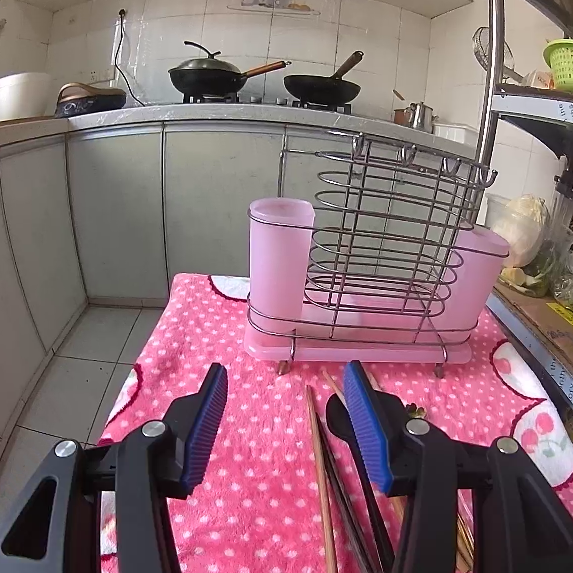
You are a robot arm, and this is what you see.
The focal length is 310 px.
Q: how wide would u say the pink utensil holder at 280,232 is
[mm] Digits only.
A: 54
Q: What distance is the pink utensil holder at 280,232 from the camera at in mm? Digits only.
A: 261
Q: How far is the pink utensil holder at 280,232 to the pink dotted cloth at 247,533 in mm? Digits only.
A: 242
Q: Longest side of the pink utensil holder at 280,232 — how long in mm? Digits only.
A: 134
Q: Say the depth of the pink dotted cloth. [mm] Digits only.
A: 172
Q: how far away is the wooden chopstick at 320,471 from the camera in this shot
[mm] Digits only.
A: 222
